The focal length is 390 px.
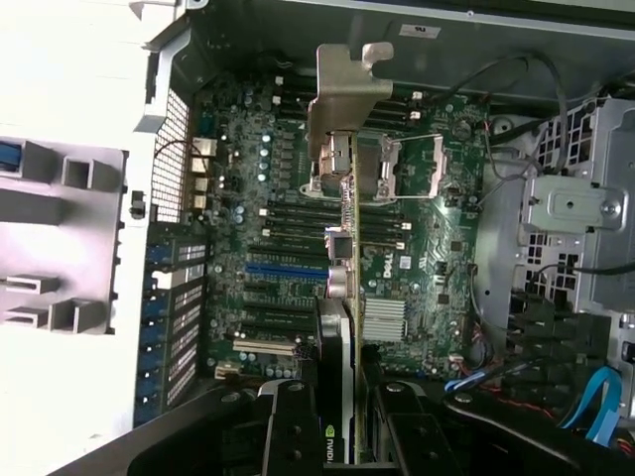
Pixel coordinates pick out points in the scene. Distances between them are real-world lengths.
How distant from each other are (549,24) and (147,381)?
0.398m

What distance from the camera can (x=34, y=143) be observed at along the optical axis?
39.4 cm

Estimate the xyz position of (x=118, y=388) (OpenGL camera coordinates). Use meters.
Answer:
(-0.136, -0.100, -0.266)

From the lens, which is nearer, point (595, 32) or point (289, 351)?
point (595, 32)

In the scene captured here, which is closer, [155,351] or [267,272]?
[155,351]

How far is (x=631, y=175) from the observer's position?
13.61 inches

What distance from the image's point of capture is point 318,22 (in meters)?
0.300

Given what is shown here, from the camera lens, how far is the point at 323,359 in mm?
136

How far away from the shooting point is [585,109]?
1.180 feet

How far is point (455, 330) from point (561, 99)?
0.798 ft

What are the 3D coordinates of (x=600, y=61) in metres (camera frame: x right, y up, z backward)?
(0.238, 0.152, -0.323)

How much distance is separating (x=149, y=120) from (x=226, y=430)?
24.2 cm

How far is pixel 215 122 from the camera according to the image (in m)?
0.410

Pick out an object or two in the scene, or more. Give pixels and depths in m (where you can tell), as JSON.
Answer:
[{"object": "gpu", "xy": [346, 248]}, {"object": "green motherboard", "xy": [298, 178], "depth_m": 0.413}]

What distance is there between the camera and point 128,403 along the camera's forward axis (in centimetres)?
26.7

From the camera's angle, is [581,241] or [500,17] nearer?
[500,17]

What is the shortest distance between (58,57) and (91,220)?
18.5 centimetres

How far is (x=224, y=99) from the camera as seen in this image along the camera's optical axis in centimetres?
41.0
